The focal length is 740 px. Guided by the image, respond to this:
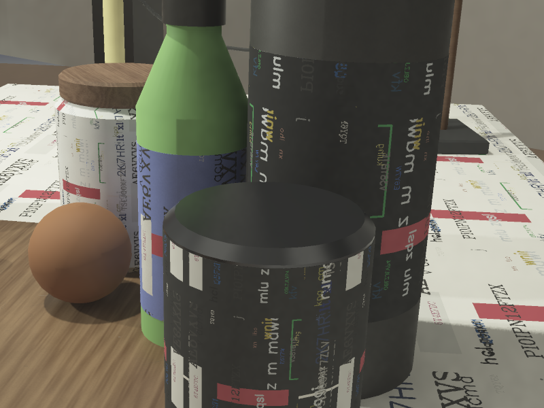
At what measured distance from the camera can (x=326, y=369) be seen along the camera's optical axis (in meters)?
0.245

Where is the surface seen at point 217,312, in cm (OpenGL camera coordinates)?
(-1.7, -3.4, -23.5)

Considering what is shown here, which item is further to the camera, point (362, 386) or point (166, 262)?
point (362, 386)

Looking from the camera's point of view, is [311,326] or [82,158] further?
[82,158]

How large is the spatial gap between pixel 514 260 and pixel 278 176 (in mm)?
254

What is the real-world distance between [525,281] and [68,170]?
294 millimetres

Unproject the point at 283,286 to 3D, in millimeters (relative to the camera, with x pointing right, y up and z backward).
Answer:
(4, -25, -228)

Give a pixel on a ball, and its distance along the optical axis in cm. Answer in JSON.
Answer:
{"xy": [79, 252], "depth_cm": 39.3}

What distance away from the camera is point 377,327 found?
0.334 metres

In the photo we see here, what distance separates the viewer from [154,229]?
0.363 metres

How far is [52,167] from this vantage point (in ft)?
2.182

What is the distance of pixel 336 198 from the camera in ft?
0.898

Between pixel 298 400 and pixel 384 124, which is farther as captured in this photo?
pixel 384 124

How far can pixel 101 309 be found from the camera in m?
0.417

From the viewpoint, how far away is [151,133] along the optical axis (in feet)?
1.139

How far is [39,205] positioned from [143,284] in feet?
0.742

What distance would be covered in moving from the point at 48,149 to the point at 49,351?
0.385m

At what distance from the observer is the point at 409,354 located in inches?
14.10
